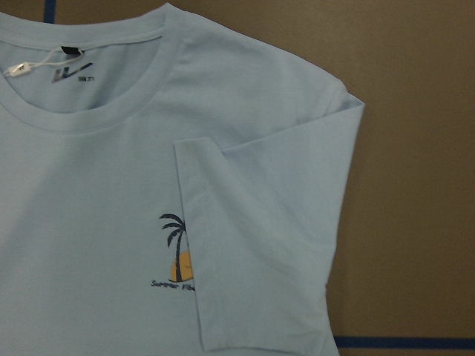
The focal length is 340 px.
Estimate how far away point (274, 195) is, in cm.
29.8
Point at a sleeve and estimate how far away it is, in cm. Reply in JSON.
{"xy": [263, 198], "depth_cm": 29.7}
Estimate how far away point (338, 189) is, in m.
0.29
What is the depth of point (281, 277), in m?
0.29
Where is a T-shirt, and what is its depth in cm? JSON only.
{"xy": [175, 157], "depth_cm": 30.0}
